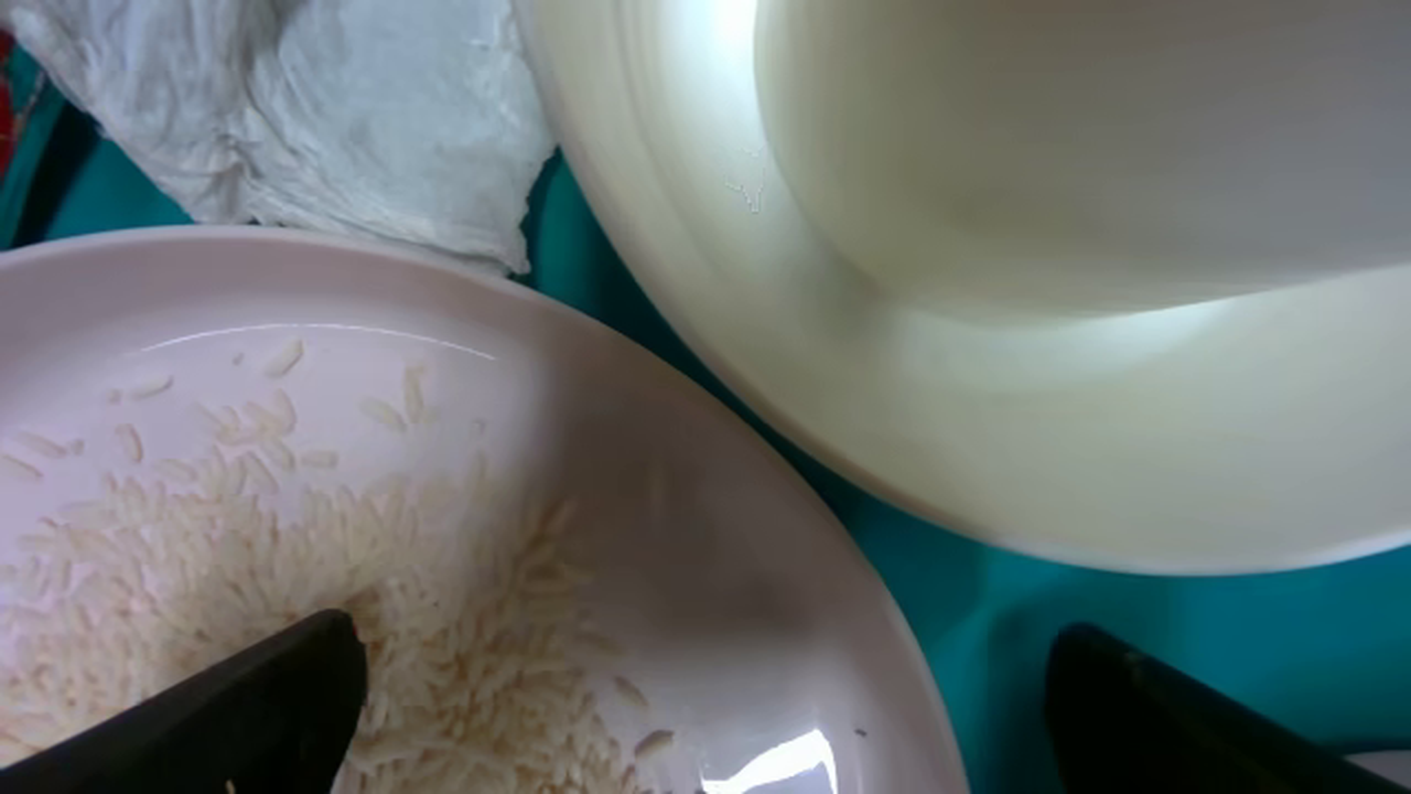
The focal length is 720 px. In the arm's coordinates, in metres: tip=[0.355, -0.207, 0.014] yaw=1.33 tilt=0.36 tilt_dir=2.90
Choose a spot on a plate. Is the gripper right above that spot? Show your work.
Plate: pixel (164, 316)
Going straight down, the gripper lands at: (700, 610)
Error right in the picture ≈ -0.076 m
Error up in the picture ≈ 0.044 m
Picture right, in the arm's axes = (cos(yaw), sin(yaw)) = (cos(1.33), sin(1.33)) = (0.238, 0.971)
Picture up, in the arm's axes = (-sin(yaw), cos(yaw)) = (-0.971, 0.238)
Move = error right · picture right + error up · picture up = -0.076 · (0.238, 0.971) + 0.044 · (-0.971, 0.238) = (-0.061, -0.063) m
Goal = tip + move = (0.355, -0.207) + (-0.061, -0.063) = (0.294, -0.270) m
Distance to move = √((-0.061)² + (-0.063)²) = 0.088 m
Lined up (within 0.02 m)? 0.088 ≥ 0.02, so no
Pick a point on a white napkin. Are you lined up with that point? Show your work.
White napkin: pixel (316, 113)
Going straight down, the gripper lands at: (700, 610)
Error right in the picture ≈ -0.050 m
Error up in the picture ≈ 0.070 m
Picture right, in the arm's axes = (cos(yaw), sin(yaw)) = (cos(1.33), sin(1.33)) = (0.238, 0.971)
Picture up, in the arm's axes = (-sin(yaw), cos(yaw)) = (-0.971, 0.238)
Move = error right · picture right + error up · picture up = -0.050 · (0.238, 0.971) + 0.070 · (-0.971, 0.238) = (-0.080, -0.032) m
Goal = tip + move = (0.355, -0.207) + (-0.080, -0.032) = (0.275, -0.239) m
Distance to move = √((-0.080)² + (-0.032)²) = 0.086 m
Lined up (within 0.02 m)? 0.086 ≥ 0.02, so no
